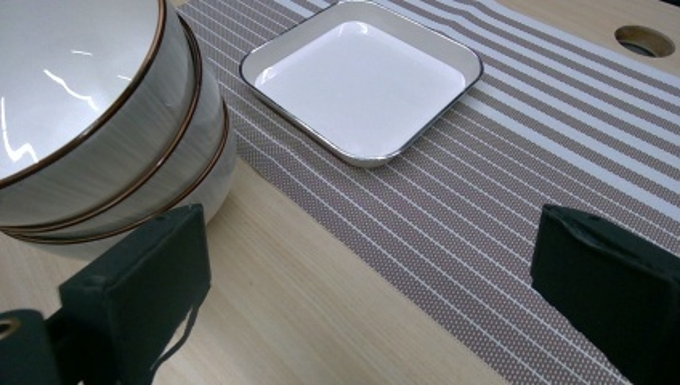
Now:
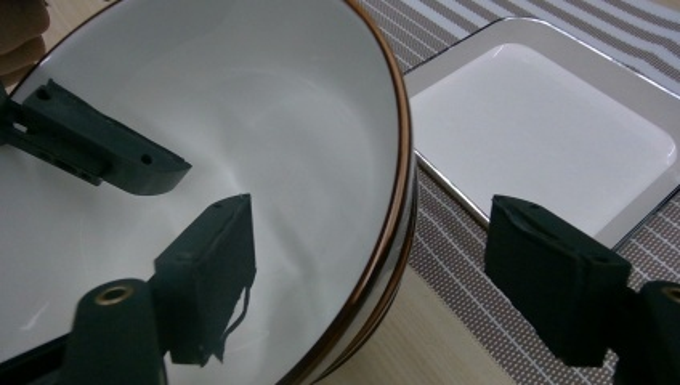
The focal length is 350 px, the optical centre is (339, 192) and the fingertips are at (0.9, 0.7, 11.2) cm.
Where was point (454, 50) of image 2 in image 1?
[302, 26]
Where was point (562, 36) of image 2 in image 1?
[383, 11]
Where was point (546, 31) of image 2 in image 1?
[373, 8]
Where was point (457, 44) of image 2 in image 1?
[304, 21]
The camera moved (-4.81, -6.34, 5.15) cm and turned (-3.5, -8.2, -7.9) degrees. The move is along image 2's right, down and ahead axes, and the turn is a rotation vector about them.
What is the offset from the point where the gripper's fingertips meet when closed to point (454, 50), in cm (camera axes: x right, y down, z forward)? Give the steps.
In image 1: (302, 26)
Lens distortion: small
Without the rotation = (302, 26) rotated by (3.5, 8.2, 7.9) degrees = (377, -1)
Disparity in x = 377 - 454 = -77 px
Pixels from centre = 377 - 339 = 38 px
Depth = (focal length × move right - pixels from centre × move ahead) / disparity = (350 × (-4.81) - 38 × 5.15) / (-77) = (-1683.5 - 195.7) / (-77) = -1879.2 / (-77) = 24.4 cm
Right of the camera = (x - centre x) × depth / focal length = (454 - 339) × 24.4 / 350 = 8.0 cm
Down from the camera = (y - centre y) × depth / focal length = (50 - 192) × 24.4 / 350 = -9.9 cm
From the fingertips = (right, down, depth) - fingertips = (8.0, -9.9, 24.4) - (0.9, 0.7, 11.2) = (7.1, -10.6, 13.2) cm
If I closed now, would that point be between the fingertips? no
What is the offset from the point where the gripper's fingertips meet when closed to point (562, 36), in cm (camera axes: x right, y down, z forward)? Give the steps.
In image 1: (383, 11)
Lens distortion: small
Without the rotation = (383, 11) rotated by (3.5, 8.2, 7.9) degrees = (466, -12)
Disparity in x = 466 - 562 = -96 px
Pixels from centre = 466 - 339 = 127 px
Depth = (focal length × move right - pixels from centre × move ahead) / disparity = (350 × (-4.81) - 127 × 5.15) / (-96) = (-1683.5 - 654.05) / (-96) = -2337.55 / (-96) = 24.3 cm
Right of the camera ≈ 15.7 cm
Down from the camera ≈ -11.0 cm
From the fingertips = (right, down, depth) - fingertips = (15.7, -11.0, 24.3) - (0.9, 0.7, 11.2) = (14.8, -11.7, 13.1) cm
If I closed now, would that point be between the fingertips? no
